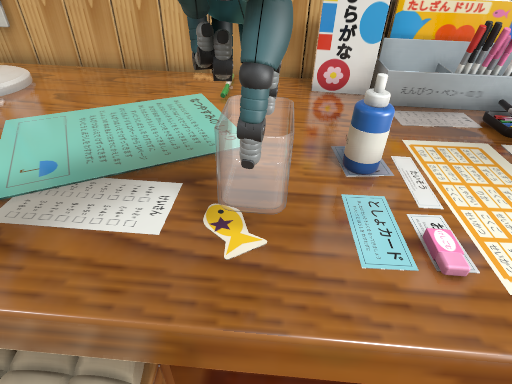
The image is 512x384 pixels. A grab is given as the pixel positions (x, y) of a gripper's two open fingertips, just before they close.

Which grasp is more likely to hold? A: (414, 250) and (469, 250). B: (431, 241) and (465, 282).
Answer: A

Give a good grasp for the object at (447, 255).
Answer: [[418, 252], [470, 256]]

